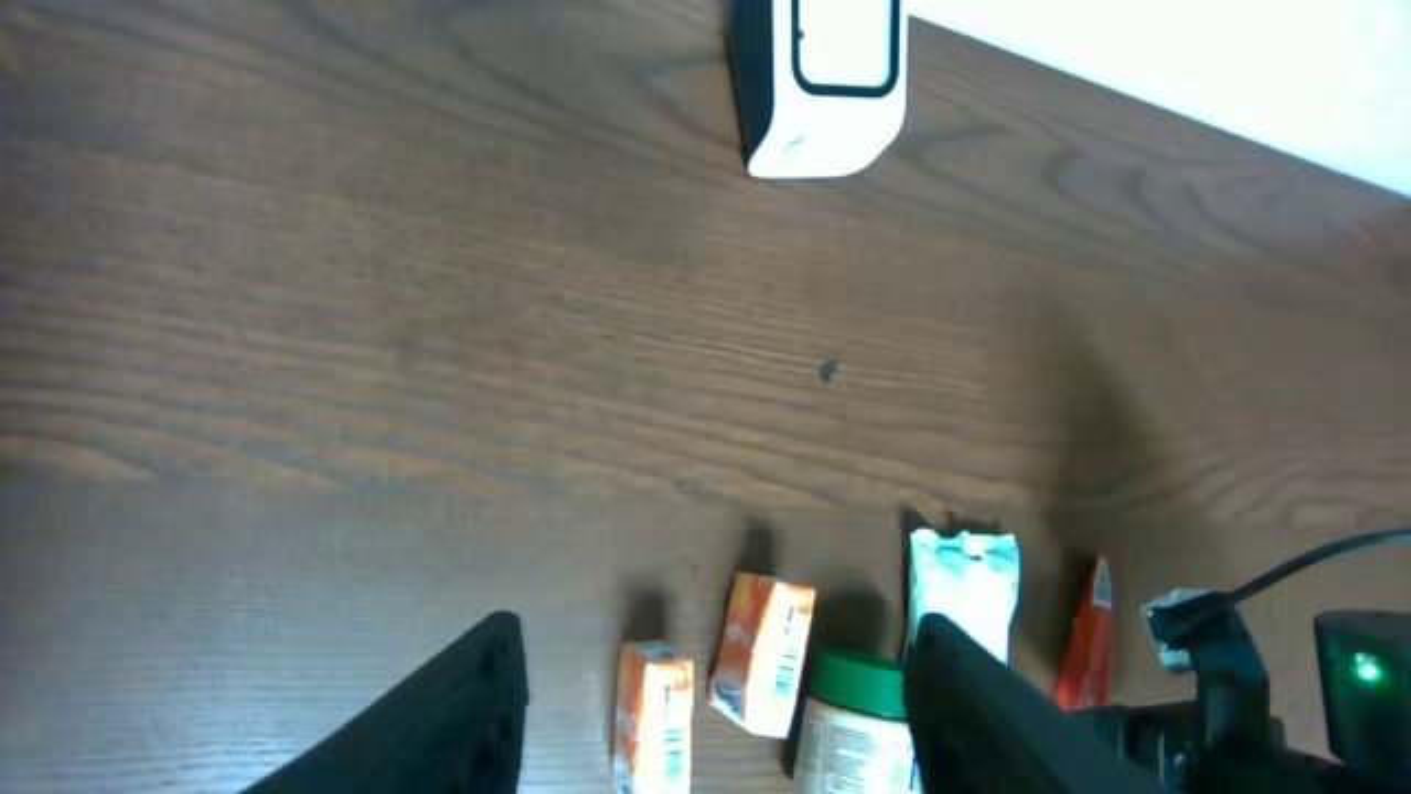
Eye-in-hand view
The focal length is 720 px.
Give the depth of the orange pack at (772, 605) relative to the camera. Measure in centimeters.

I'd estimate 36.2 centimetres.

